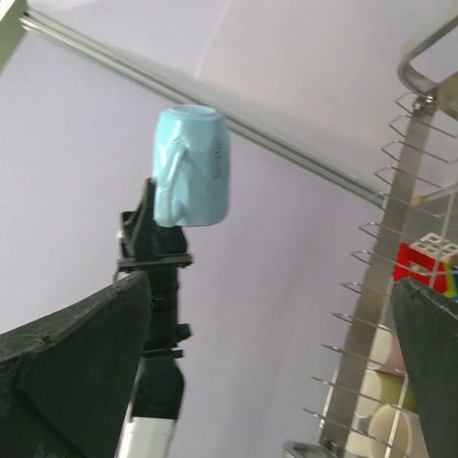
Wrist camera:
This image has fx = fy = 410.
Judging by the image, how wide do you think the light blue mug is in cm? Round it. 7
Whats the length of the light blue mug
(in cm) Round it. 12
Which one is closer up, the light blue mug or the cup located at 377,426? light blue mug
